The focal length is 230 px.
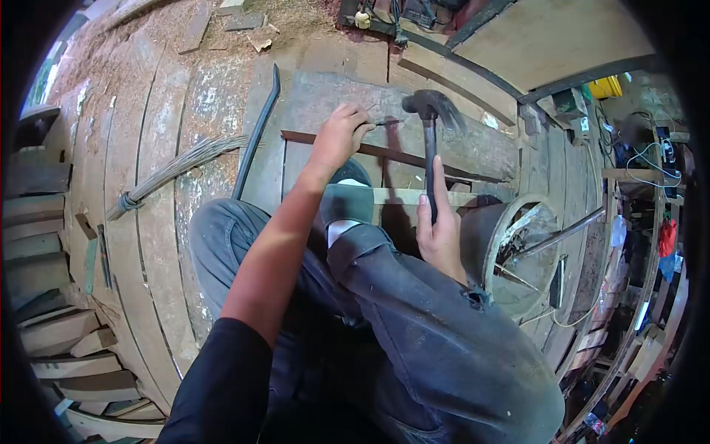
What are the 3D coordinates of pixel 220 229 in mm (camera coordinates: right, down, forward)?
(-210, 4, 320)

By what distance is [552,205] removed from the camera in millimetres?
610

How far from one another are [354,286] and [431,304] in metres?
0.127

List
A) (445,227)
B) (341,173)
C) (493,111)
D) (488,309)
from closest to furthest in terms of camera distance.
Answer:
(488,309)
(445,227)
(341,173)
(493,111)

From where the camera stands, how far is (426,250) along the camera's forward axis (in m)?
0.310

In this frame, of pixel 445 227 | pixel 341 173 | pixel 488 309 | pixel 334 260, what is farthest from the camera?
pixel 341 173

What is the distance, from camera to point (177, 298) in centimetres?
46.3

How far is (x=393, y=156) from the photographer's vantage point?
0.461m

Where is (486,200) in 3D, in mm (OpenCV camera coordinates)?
(371, -73, 550)

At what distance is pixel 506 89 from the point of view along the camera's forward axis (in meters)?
0.461

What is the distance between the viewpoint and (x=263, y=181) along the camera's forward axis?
0.460 metres

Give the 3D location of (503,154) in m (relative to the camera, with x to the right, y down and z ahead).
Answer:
(0.375, -0.180, 0.453)

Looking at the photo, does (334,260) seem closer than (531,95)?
Yes

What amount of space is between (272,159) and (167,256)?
37.9cm

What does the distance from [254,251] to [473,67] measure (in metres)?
0.658

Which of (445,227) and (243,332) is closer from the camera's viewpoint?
(243,332)

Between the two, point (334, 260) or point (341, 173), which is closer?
point (334, 260)

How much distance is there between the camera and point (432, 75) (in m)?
0.460

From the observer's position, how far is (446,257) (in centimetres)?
30.4

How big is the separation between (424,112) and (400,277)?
21.3cm

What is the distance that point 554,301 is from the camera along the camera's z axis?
62.6 centimetres

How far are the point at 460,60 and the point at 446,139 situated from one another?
26.9cm

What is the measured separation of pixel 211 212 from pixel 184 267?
271 mm
